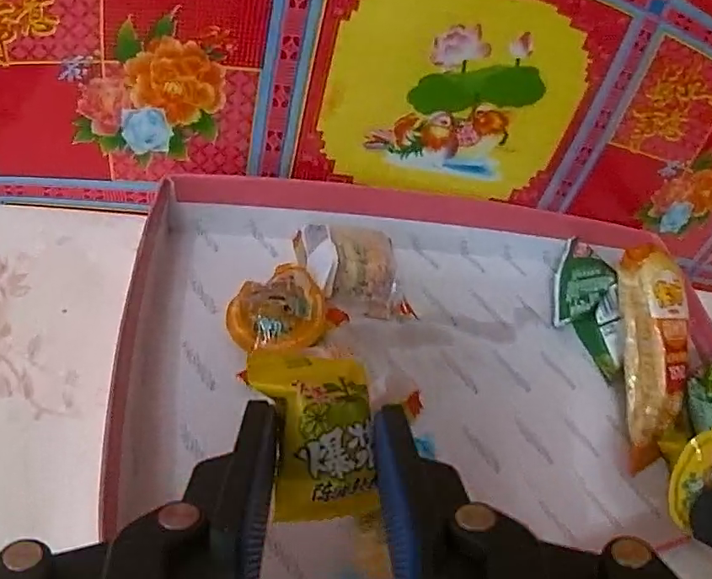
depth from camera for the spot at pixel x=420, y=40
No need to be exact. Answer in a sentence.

It's about 184 mm away.

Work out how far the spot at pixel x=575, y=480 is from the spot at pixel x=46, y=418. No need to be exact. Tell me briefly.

Somewhere around 207 mm.

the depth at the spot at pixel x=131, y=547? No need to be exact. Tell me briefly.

Around 69 mm.

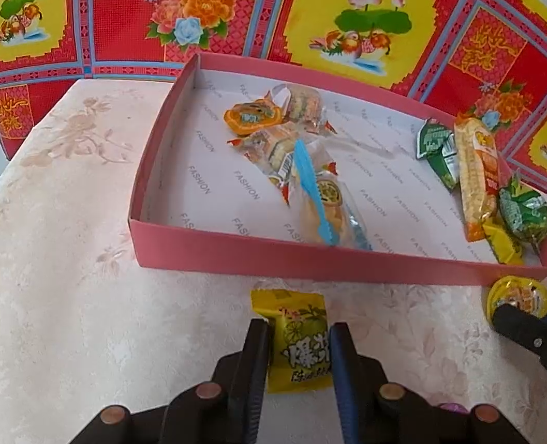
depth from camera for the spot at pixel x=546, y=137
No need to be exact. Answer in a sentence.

It's about 259 mm away.

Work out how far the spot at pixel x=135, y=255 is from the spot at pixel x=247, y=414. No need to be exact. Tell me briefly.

Somewhere around 93 mm.

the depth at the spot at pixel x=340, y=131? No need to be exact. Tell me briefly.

Around 238 mm.

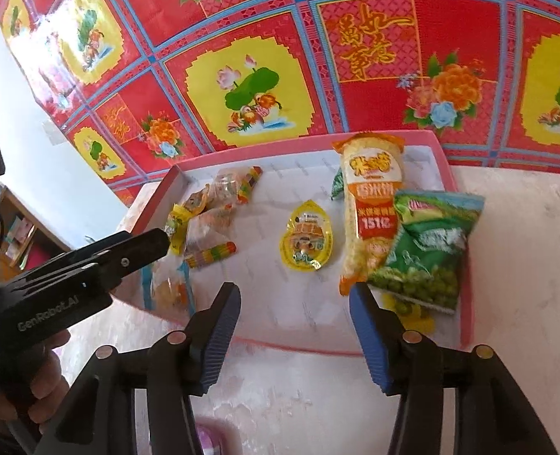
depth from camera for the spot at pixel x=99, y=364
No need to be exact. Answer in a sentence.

It's about 58 mm away.

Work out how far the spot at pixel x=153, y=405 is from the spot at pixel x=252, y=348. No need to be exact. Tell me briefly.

Somewhere around 116 mm.

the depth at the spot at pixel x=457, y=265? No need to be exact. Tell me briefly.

Around 107 mm.

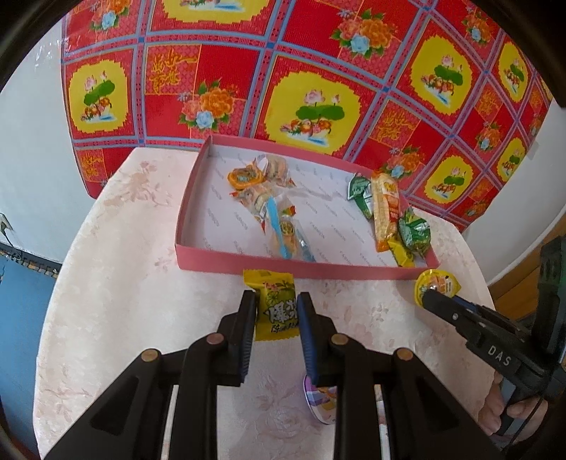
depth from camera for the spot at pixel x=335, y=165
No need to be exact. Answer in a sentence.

It's about 288 mm away.

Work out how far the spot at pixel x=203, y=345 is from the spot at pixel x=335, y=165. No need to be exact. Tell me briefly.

Somewhere around 284 mm.

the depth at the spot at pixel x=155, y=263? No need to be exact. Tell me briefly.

Around 155 mm.

